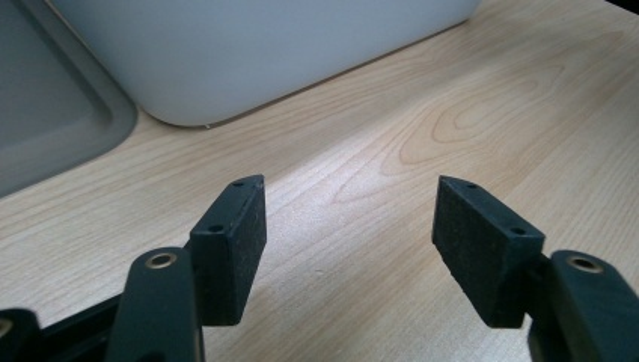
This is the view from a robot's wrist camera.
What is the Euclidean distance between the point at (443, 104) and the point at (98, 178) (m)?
approx. 0.189 meters

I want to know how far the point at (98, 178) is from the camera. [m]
approx. 0.133 meters

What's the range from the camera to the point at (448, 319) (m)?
approx. 0.120 meters

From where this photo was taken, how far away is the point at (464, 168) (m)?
approx. 0.172 meters

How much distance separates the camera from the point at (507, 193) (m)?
approx. 0.166 meters

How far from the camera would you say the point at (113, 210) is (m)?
approx. 0.126 meters

